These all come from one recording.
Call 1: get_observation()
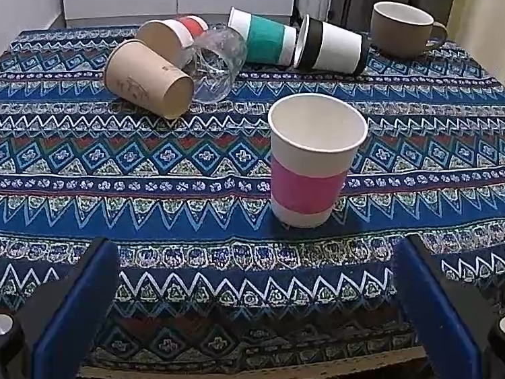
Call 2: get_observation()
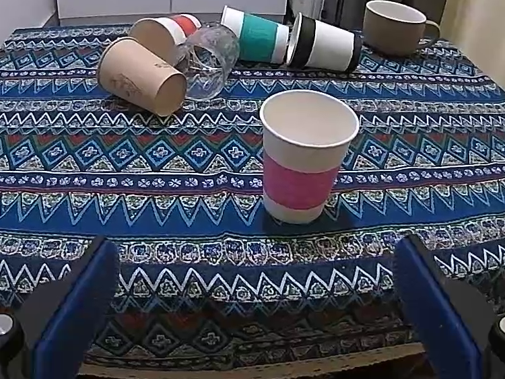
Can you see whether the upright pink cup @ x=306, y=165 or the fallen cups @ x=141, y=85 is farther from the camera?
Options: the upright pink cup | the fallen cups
the fallen cups

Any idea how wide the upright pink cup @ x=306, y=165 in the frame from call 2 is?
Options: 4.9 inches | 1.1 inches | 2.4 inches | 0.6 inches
2.4 inches

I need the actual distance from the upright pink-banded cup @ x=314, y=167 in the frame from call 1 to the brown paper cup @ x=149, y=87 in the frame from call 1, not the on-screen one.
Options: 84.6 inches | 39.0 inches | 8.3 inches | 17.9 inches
8.3 inches

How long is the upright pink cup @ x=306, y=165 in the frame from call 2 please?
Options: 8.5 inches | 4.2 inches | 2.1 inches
4.2 inches

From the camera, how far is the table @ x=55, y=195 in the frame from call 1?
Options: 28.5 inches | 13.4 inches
13.4 inches

